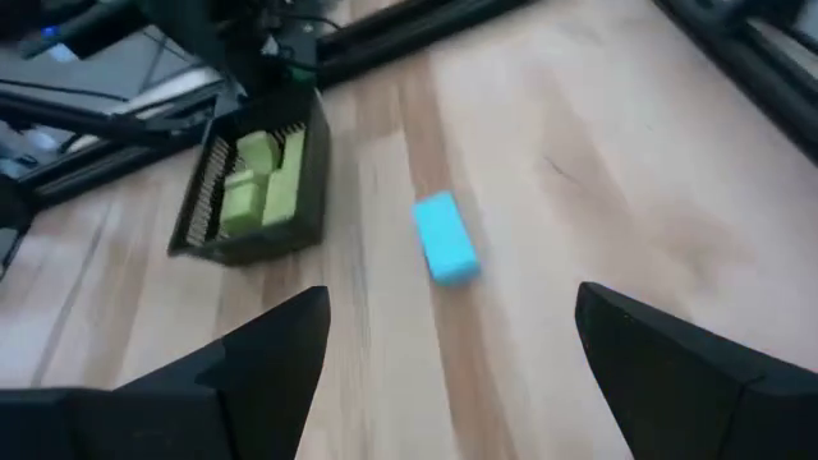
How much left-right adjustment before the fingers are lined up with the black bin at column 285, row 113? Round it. 13 cm to the left.
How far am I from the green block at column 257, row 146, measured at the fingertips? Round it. 33 cm.
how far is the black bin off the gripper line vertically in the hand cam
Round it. 3 cm up.
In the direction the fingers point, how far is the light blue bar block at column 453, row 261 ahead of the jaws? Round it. 14 cm.
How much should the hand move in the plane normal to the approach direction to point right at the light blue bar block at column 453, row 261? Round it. 1 cm to the right and 5 cm down.
